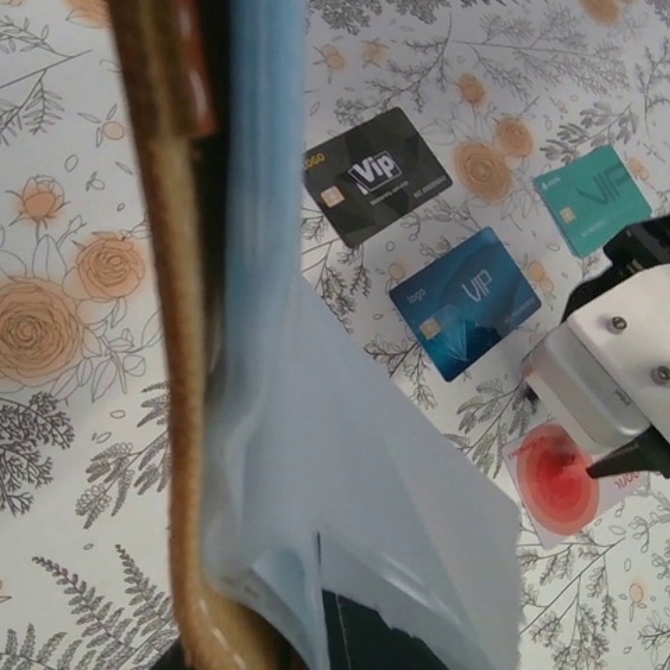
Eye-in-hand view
- If the red-white card at (568, 499) were nudged slightly to the right from the camera's view, would the red-white card at (568, 499) and the black card at (376, 173) end up further apart or closer together?
- Further apart.
- Working right-to-left across the frame, which of the red-white card at (568, 499) and the black card at (376, 173) gets handled last, the black card at (376, 173) or the red-white card at (568, 499)?
- The black card.
- Scanning the photo bottom row first and moving up, which gets encountered later, the red-white card at (568, 499) or the black card at (376, 173)?
- The black card.
